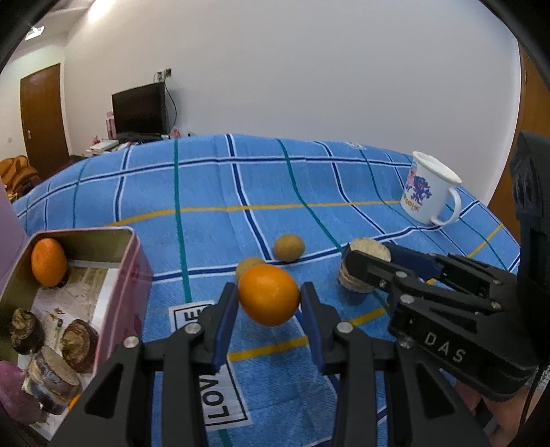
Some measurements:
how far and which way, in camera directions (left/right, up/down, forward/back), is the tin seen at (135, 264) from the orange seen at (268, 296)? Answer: left: 9.7 cm; up: 1.1 cm; forward: 2.0 cm
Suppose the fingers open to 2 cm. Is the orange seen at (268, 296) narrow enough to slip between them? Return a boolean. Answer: false
